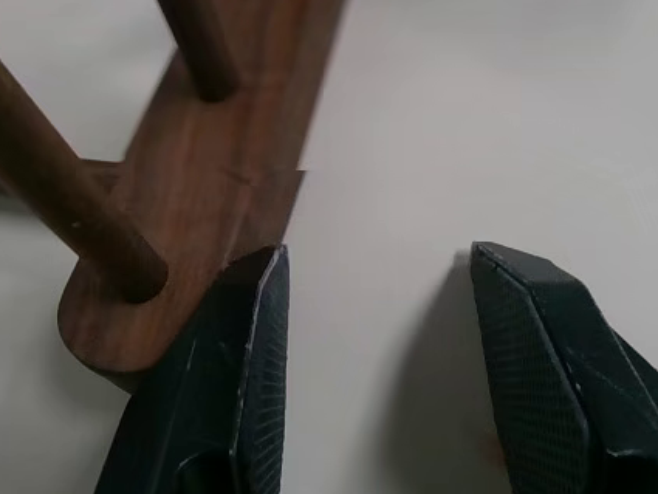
Input: 9cm — is point x=246, y=115 closer than that to the camera?
Output: No.
Input: Could you estimate how far point x=336, y=434 is from the camera? Answer in cm. Just the number.
Output: 8.9
Input: From where this photo was taken, how far away is point x=352, y=307? Answer in cm. Just the number.
Output: 9.7
